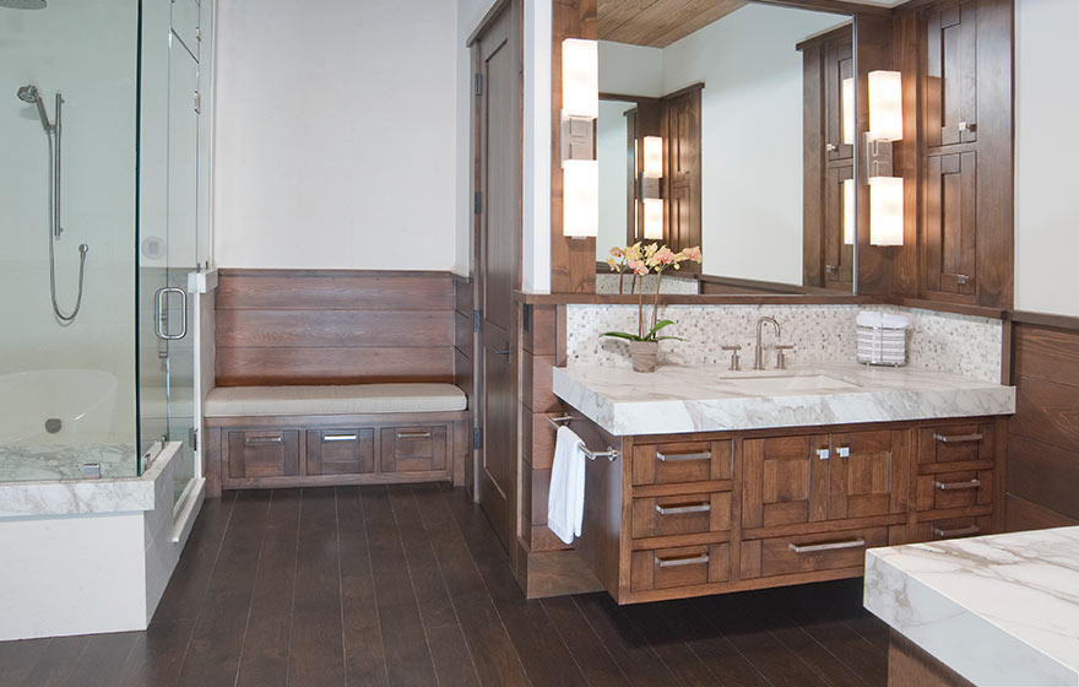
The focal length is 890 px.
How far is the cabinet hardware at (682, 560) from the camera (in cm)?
255.7
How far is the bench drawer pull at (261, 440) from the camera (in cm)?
429.7
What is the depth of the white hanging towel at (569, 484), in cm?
280.5
